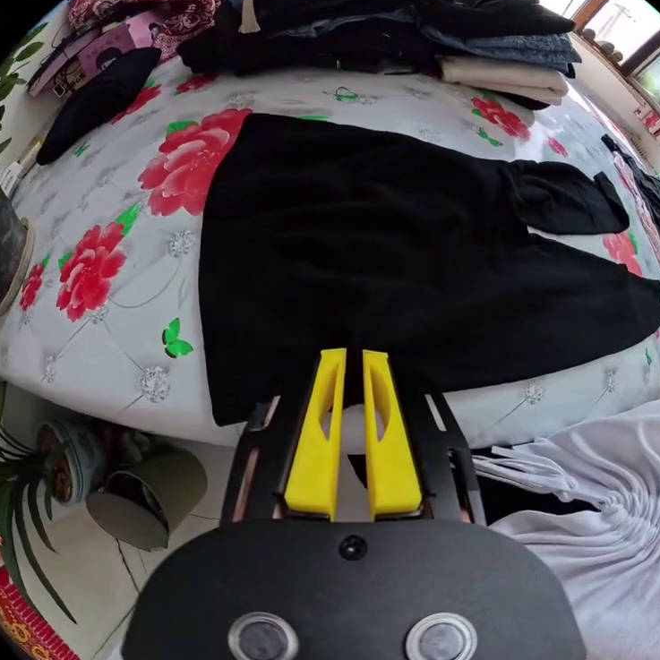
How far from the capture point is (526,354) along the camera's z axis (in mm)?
261

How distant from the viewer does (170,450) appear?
3.590 feet

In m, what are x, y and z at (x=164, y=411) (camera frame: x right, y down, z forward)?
(-0.188, 0.086, 0.241)

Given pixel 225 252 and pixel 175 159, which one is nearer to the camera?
pixel 225 252

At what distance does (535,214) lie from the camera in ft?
1.049

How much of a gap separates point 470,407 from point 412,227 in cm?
21.7

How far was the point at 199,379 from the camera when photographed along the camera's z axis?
0.245 meters

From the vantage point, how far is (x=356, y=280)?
10.06 inches

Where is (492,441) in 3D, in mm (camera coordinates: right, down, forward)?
(196, 133, 247)

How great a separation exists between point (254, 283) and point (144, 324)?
14.6 centimetres

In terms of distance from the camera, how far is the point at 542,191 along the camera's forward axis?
31.5 centimetres

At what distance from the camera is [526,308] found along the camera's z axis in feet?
0.896

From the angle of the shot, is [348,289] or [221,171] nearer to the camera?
[348,289]

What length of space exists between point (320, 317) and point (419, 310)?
10.4cm

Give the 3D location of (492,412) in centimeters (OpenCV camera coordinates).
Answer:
(19.3, 9.6, 24.9)

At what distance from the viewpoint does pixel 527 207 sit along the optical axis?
313 millimetres

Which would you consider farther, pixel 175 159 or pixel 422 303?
pixel 175 159

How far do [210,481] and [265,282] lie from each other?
1.326 meters

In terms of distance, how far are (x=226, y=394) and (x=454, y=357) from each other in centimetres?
24.6

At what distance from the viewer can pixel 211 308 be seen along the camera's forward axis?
0.833 ft

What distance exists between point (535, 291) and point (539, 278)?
0.030 m
